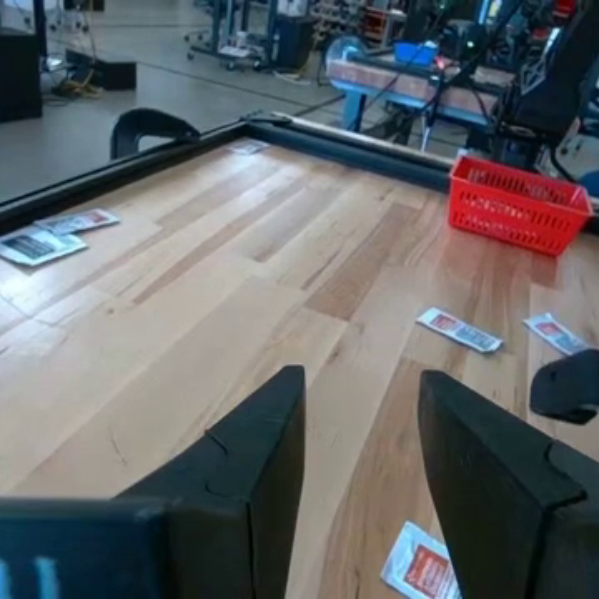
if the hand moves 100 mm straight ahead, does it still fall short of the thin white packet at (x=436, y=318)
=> yep
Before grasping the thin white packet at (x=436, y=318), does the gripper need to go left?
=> nope
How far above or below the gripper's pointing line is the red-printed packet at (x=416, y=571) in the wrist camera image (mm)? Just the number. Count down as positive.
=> 138
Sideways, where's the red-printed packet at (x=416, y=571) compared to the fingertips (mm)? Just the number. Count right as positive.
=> 31
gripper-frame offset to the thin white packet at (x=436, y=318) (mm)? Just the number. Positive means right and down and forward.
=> 79, 101, 305
